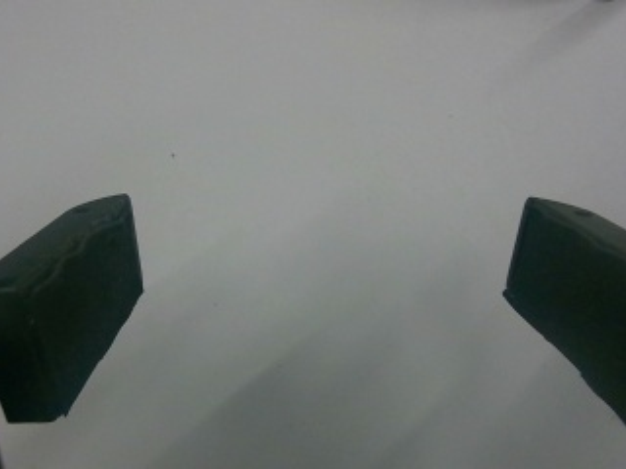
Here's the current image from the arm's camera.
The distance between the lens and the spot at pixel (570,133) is 18.2 cm.
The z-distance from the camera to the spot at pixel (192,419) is 12.0 cm.
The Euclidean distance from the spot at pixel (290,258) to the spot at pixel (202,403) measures 5.5 cm.
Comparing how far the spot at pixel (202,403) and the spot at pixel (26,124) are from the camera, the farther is the spot at pixel (26,124).
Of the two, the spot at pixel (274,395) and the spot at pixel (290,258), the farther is the spot at pixel (290,258).
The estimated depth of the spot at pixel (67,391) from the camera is 6.8 cm.
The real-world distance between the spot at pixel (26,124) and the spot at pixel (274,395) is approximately 18.7 cm.
